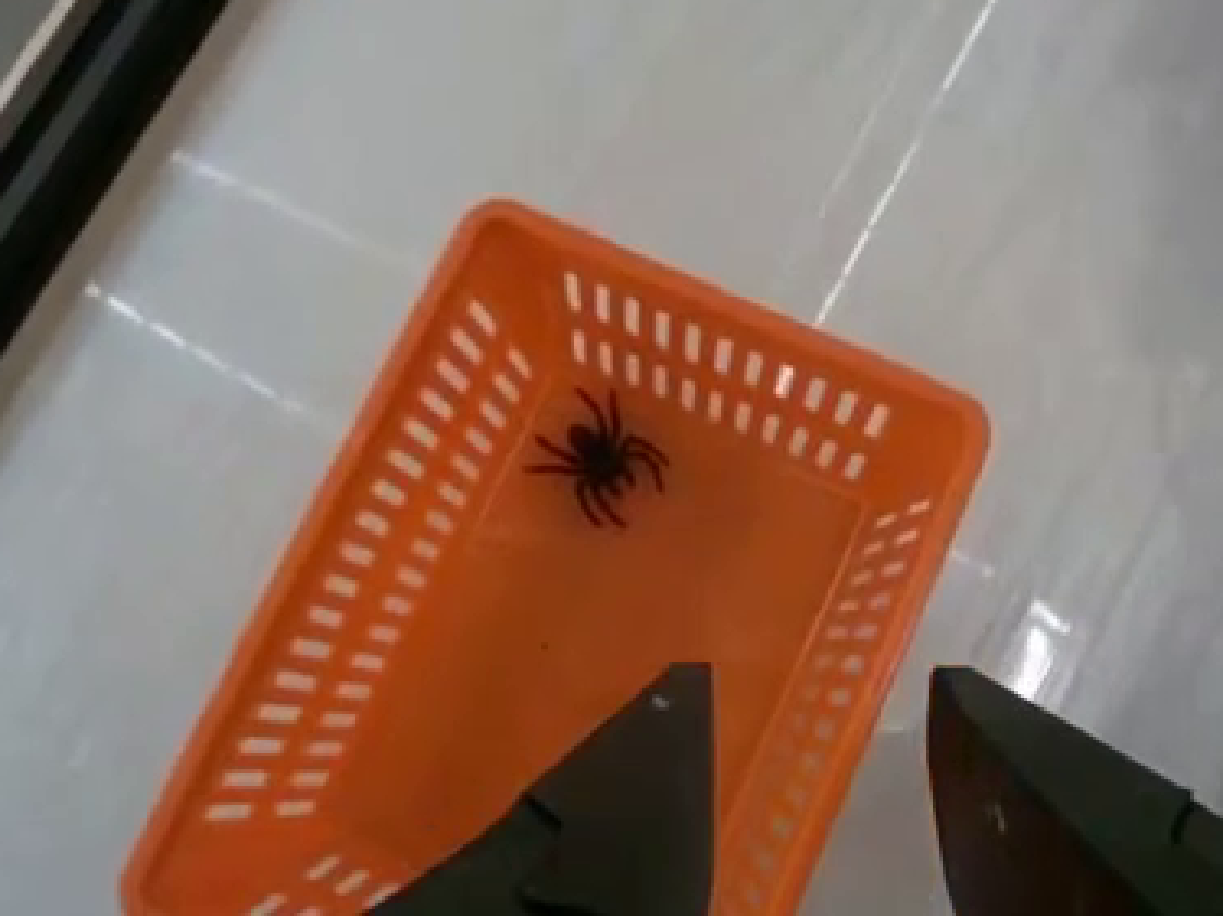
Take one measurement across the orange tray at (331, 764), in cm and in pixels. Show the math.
True size ≈ 11.3 cm
Edge pixels: (289, 547), (844, 782)
Size in the image = √((844 - 289)² + (782 - 547)²) = 603 px
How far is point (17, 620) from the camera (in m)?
0.26
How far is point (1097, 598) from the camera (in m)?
0.26
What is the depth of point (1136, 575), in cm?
25.8
